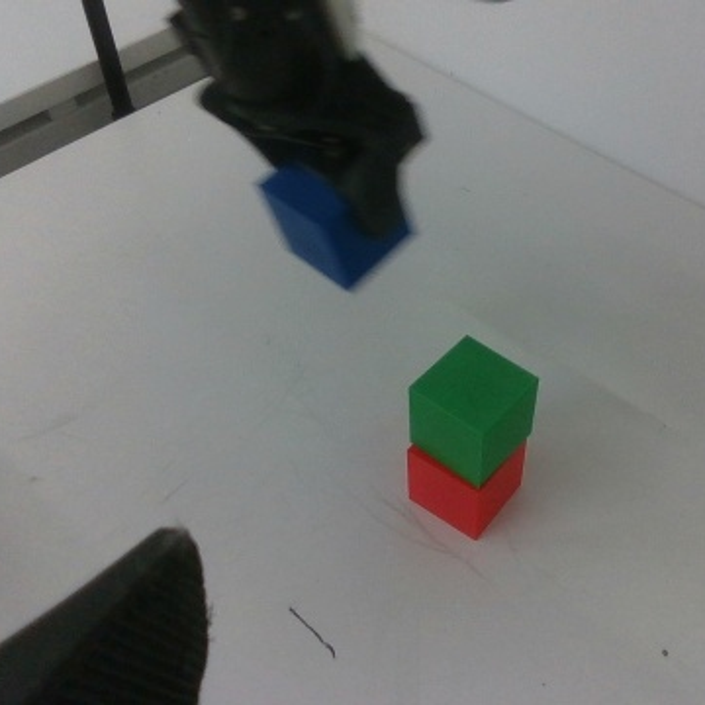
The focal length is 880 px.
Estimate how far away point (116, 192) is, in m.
0.727
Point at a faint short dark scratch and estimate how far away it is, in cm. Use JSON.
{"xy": [314, 631], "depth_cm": 48.5}
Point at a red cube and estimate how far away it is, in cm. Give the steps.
Location: (465, 488)
Endpoints: (408, 493), (515, 491)
Span in the image = √((515 − 408)² + (493 − 491)²) = 107 px
True span ≈ 6.4 cm
Distance = focal length × true span / span in the image = 880 × 6.4 / 107 = 52.6 cm
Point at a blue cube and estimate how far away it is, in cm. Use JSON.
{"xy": [331, 222], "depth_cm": 39.7}
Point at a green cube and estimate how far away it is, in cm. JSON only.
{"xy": [470, 404], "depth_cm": 45.7}
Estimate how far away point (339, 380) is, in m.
0.595
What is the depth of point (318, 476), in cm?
54.8
